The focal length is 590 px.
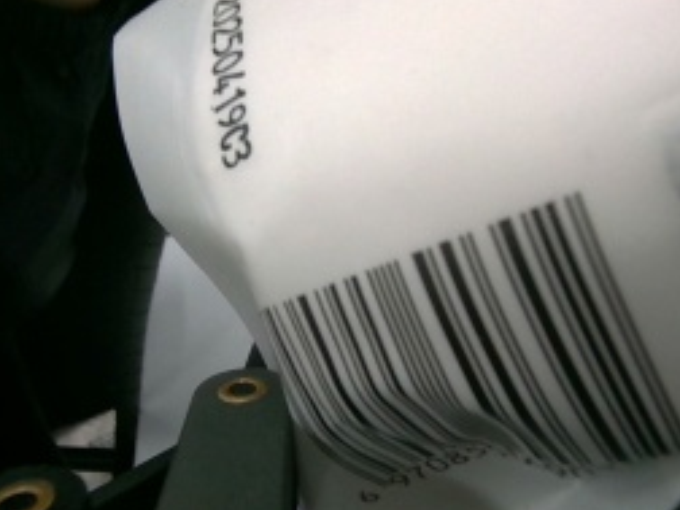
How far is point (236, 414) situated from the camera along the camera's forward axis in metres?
0.076

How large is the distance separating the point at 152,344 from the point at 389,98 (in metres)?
0.300

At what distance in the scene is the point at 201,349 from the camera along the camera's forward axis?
295 mm

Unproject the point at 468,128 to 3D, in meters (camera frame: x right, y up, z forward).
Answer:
(0.011, 0.011, 0.051)

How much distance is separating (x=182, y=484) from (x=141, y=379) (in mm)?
258

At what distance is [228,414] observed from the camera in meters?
0.076

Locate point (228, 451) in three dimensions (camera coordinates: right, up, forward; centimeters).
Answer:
(-1.3, -2.3, 7.0)

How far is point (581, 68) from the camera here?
4.7 cm

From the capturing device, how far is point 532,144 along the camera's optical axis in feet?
0.160

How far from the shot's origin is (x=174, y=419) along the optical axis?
0.868ft

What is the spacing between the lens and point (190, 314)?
12.96 inches

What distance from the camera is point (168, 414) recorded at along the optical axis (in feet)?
0.882

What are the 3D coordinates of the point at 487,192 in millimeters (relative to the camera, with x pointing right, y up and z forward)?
(13, 5, 51)

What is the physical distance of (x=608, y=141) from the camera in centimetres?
4.6
